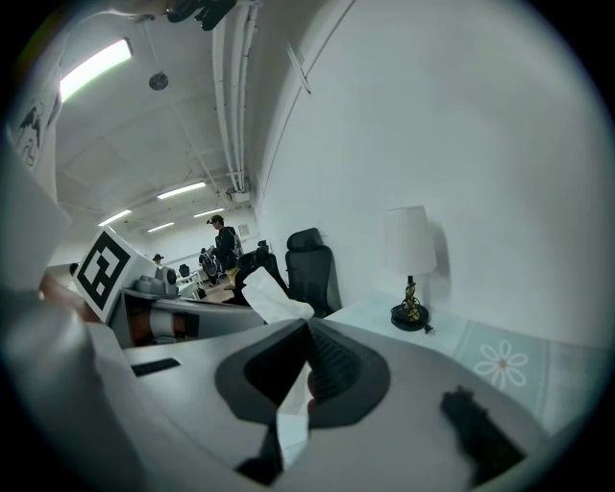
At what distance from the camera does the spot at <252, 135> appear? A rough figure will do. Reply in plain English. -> Looking through the camera, the spot at <252, 135> is about 240 centimetres away.
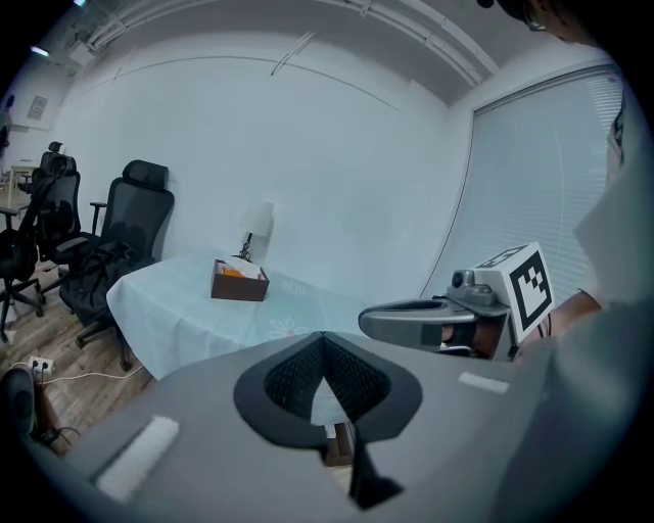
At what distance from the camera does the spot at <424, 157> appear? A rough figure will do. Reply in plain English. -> Looking through the camera, the spot at <424, 157> is about 78 centimetres away.
